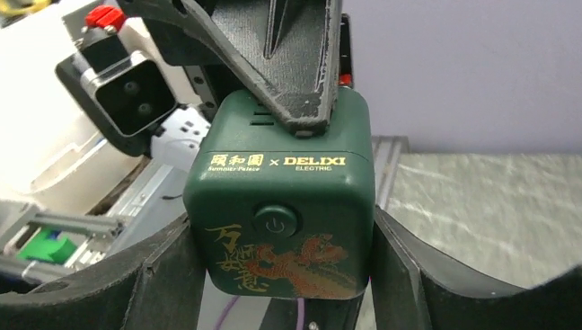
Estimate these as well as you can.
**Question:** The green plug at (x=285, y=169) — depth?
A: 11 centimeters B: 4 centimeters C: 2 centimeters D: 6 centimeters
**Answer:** A

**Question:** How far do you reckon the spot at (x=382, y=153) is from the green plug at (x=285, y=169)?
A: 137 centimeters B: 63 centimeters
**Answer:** B

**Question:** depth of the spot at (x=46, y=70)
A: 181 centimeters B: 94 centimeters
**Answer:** A

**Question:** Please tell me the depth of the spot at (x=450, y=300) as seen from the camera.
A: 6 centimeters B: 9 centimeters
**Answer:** A

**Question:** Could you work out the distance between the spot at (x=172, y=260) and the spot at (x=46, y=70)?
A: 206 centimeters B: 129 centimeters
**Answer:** A

